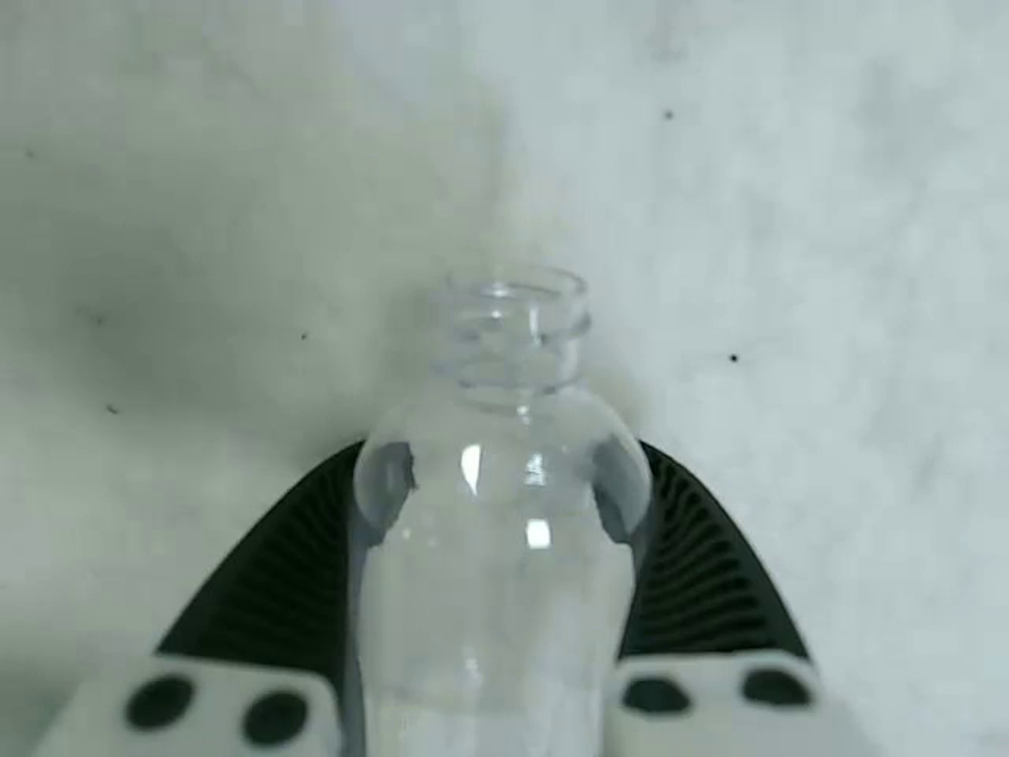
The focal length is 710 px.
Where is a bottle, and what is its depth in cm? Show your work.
Location: (521, 448)
Endpoints: (357, 512), (647, 512)
Apparent span = 647 - 357 = 290 px
Real span ≈ 4.6 cm
Depth = focal length · real span / apparent span = 710 · 4.6 / 290 = 11.3 cm
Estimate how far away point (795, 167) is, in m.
0.10
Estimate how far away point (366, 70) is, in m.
0.10
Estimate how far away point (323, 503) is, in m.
0.11
